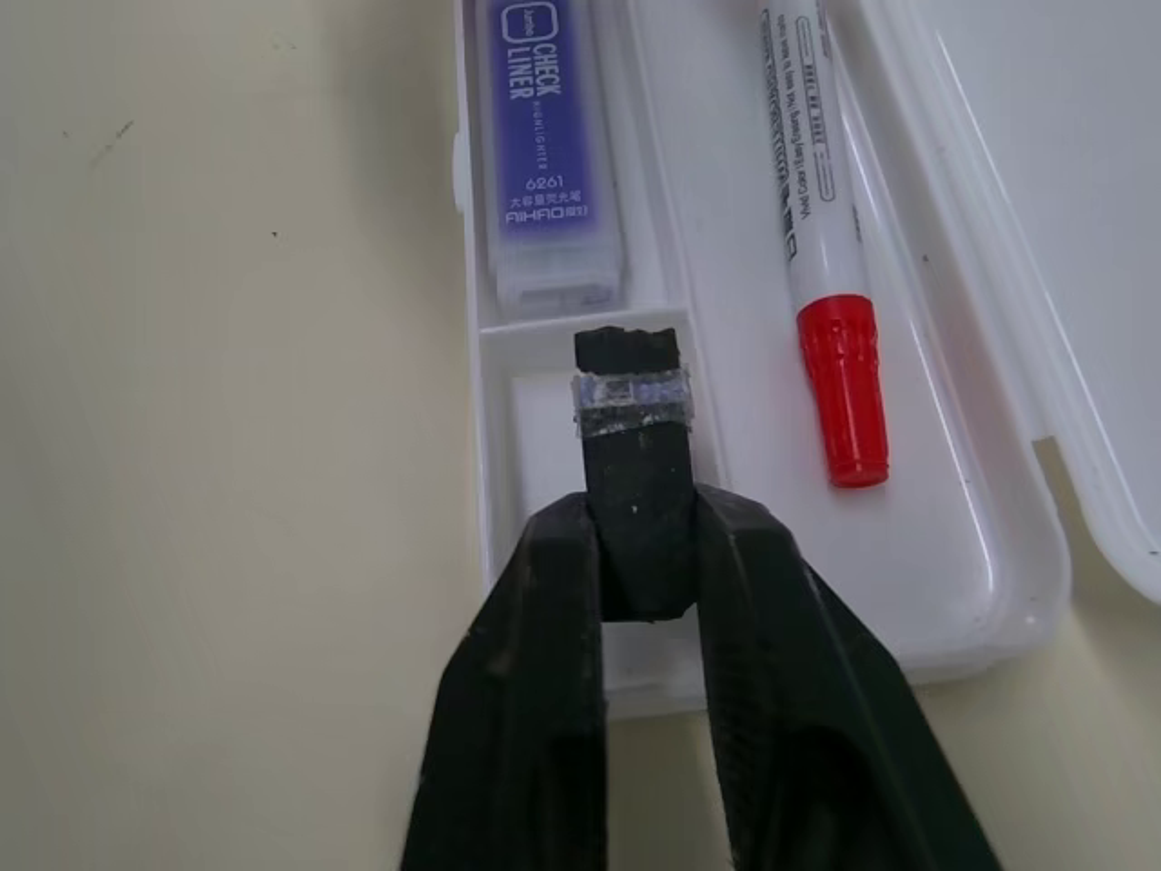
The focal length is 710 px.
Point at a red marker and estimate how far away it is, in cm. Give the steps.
Location: (824, 249)
Edges: (787, 248), (858, 237)
Span in pixels = √((858 - 787)² + (248 - 237)²) = 72 px
Actual span ≈ 1.5 cm
Depth = focal length × actual span / span in pixels = 710 × 1.5 / 72 = 14.8 cm
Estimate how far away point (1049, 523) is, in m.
0.135
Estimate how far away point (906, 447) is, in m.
0.144
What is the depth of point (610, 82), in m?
0.179
